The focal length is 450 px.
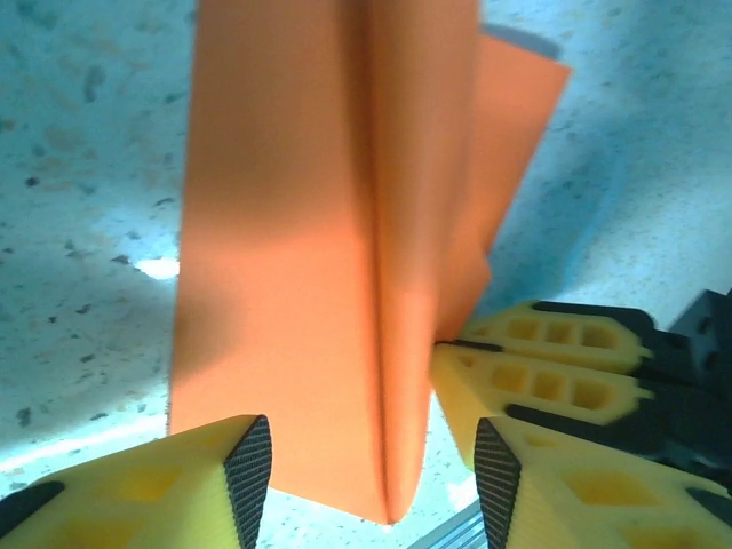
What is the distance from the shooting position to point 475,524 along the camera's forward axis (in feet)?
1.119

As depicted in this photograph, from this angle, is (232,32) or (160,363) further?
(160,363)

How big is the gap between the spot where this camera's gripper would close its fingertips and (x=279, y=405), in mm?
40

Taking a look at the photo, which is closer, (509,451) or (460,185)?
(509,451)

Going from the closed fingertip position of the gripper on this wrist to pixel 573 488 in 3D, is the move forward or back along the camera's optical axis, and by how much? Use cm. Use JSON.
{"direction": "back", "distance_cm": 2.3}

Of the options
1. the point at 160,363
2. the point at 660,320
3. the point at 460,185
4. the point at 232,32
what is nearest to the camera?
the point at 232,32

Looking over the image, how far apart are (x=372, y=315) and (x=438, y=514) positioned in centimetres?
20.3

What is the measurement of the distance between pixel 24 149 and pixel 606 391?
142 millimetres

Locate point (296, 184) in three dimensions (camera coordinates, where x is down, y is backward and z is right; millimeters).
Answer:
(-18, -92, -14)

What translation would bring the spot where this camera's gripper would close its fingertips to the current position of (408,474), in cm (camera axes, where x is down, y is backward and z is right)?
(4.3, -7.7, 1.5)

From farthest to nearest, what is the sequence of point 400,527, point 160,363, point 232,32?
point 400,527
point 160,363
point 232,32

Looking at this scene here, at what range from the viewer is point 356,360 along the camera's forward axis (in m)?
0.132

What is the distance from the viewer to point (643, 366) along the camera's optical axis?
0.130 m

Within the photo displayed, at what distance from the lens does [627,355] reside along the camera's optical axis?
0.436 feet

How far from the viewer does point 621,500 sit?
0.218 feet

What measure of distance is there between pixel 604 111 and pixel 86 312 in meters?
0.162

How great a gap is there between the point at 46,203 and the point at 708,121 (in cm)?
26.5

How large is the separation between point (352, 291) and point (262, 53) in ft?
0.201

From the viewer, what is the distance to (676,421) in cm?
11.4

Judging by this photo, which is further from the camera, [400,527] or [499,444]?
[400,527]

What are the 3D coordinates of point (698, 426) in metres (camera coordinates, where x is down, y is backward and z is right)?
(0.039, -0.112, 0.085)

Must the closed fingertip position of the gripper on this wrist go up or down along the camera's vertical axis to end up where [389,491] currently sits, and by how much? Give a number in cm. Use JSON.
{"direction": "down", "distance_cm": 5.4}

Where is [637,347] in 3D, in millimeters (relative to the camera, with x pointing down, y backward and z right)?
(22, -135, 83)

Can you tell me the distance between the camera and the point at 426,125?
0.094 metres

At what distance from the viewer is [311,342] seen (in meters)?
0.119

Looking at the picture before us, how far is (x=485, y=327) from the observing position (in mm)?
156

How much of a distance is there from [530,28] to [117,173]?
100 mm
